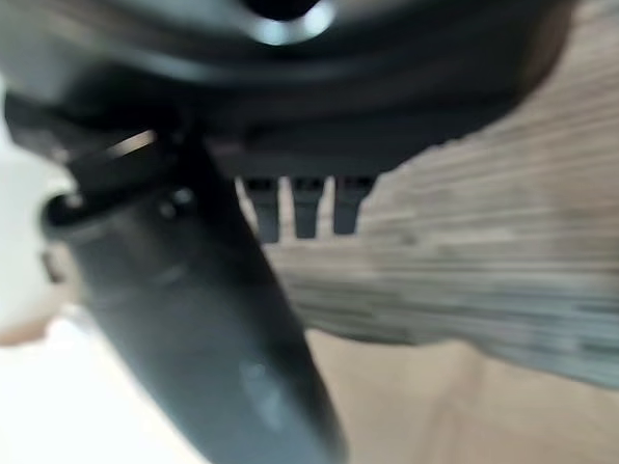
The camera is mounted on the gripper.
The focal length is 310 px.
From where this photo was taken, how far away is the point at [416, 123]?
[A] 12 centimeters
[B] 7 centimeters

B

Give me the depth of the point at [447, 185].
[A] 31 centimeters
[B] 15 centimeters
[C] 65 centimeters

C

The point at [235, 176] is how far from the camera?
[A] 15 centimeters
[B] 9 centimeters

B

Can you tell me which is farther away, the point at [581, 190] or the point at [279, 352]?
[A] the point at [581, 190]
[B] the point at [279, 352]

A

What's the distance from my viewpoint to the point at [48, 99]?
[A] 7 centimeters
[B] 5 centimeters

A

Are the camera and the point at [359, 165] separated by more than 5.5 centimeters?
[A] Yes
[B] No

A

